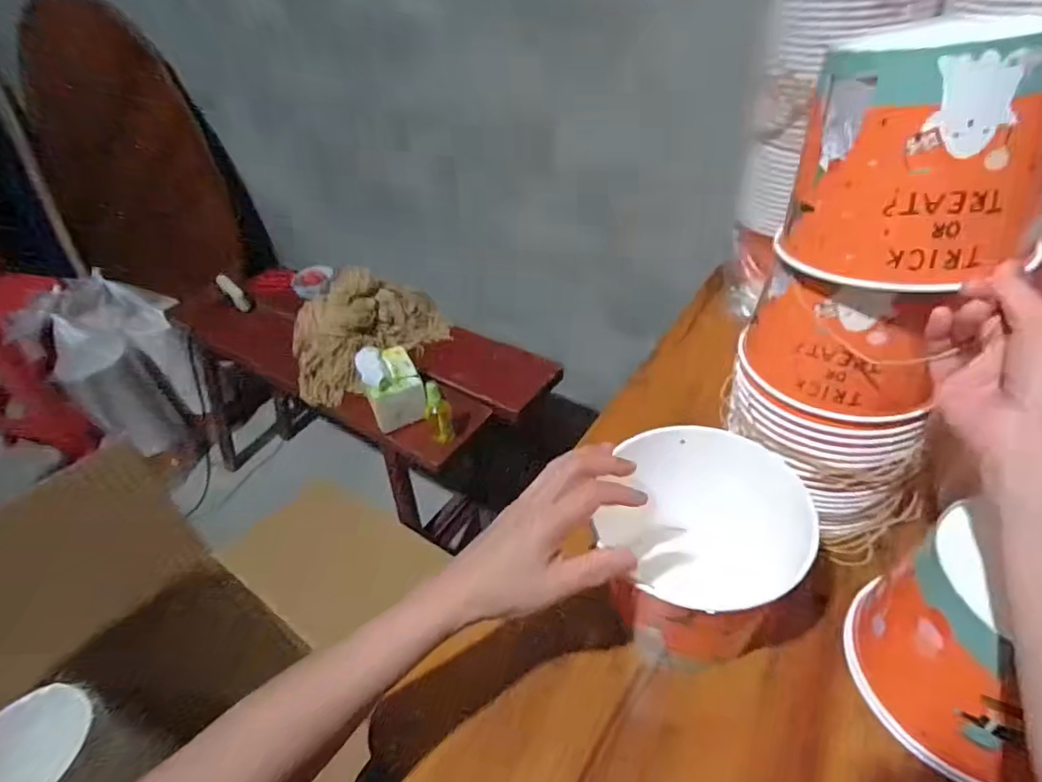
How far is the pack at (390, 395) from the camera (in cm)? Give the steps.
Edges: (368, 346), (403, 427)
Actual span ≈ 16.2 cm
Span in pixels = √((403 − 368)² + (427 − 346)²) = 88 px
Focal length ≈ 550 px
Distance from the camera = focal length × actual span / span in pixels = 550 × 16.2 / 88 = 101.2 cm
